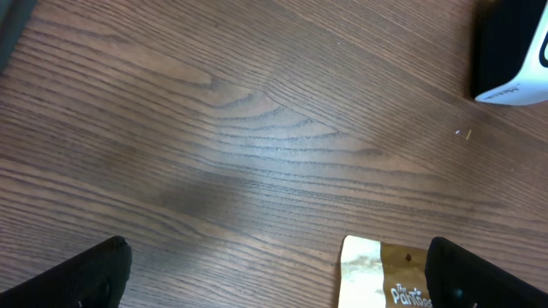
The side of the gripper that the packet is on is the right.
In the gripper's frame, the packet sits relative to its pointing line, up or down, at 15.9 centimeters down.
The forward distance from the fingertips along the gripper's axis to the packet is 12.2 centimeters.
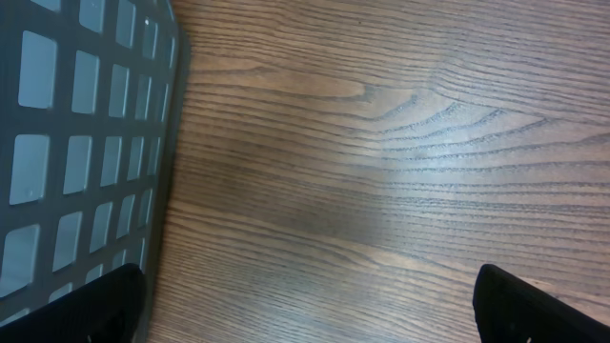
The side of the gripper that the grey basket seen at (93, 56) is on is the left.
In the gripper's frame, the grey basket sits relative to its pointing line, up or down, at 5.8 centimeters up.
The forward distance from the fingertips along the gripper's axis to the grey basket is 7.7 centimeters.
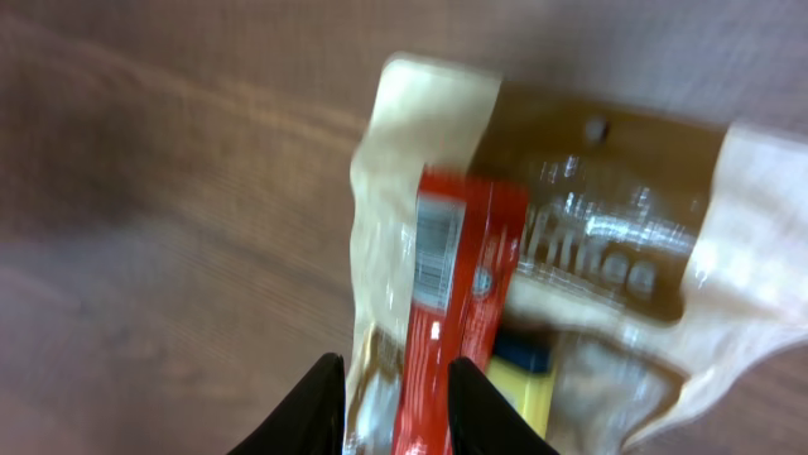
The side of the gripper that the packet seen at (669, 196) is on is the right.
In the gripper's frame, the packet seen at (669, 196) sits relative to its pointing line, up or down, at 3.0 centimeters up.
The forward distance from the fingertips along the gripper's axis to the red stick pack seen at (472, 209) is 3.9 centimeters.
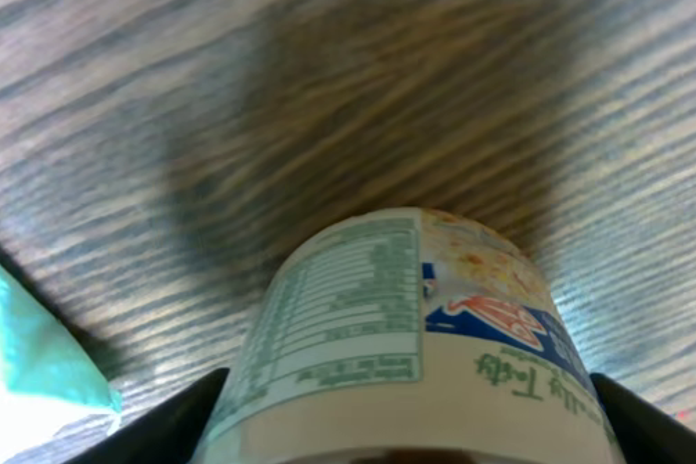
The side of the gripper that the teal packet is on is the left.
